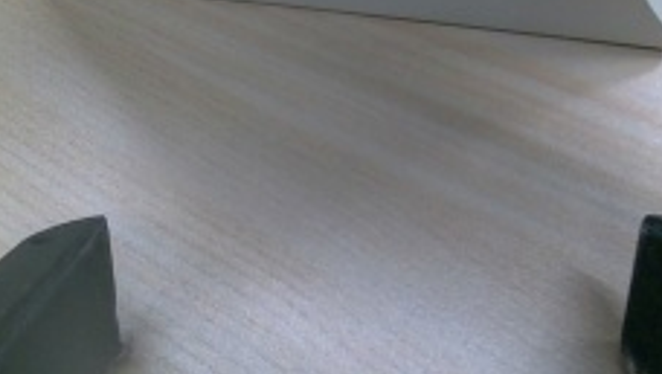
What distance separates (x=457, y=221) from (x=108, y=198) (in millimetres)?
64

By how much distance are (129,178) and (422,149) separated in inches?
2.20

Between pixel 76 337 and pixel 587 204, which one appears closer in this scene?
pixel 76 337

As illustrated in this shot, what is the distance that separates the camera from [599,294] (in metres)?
0.107

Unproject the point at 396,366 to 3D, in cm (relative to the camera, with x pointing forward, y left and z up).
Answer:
(10.0, -1.0, -2.9)

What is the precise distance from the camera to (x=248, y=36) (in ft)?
0.446

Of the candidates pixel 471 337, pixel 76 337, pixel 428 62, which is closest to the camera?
pixel 76 337

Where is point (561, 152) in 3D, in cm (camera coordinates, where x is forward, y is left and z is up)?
(12.2, -4.4, 0.7)

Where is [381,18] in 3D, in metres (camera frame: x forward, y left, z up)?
(0.139, -0.011, 0.037)

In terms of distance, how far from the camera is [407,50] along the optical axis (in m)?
0.134

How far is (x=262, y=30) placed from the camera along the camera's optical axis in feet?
0.450

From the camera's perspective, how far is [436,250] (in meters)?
0.111

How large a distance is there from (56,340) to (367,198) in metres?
0.060

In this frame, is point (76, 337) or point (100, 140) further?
point (100, 140)

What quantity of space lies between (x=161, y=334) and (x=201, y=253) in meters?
0.016

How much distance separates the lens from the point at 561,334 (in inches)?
4.08

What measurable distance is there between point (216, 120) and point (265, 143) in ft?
0.038

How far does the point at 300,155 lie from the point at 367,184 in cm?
1.4

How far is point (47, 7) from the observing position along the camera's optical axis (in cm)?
13.9

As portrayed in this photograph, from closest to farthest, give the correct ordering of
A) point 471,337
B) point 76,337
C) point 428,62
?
point 76,337, point 471,337, point 428,62

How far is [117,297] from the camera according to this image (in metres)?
0.105

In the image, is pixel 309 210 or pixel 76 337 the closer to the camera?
pixel 76 337

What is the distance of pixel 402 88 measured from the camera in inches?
5.09
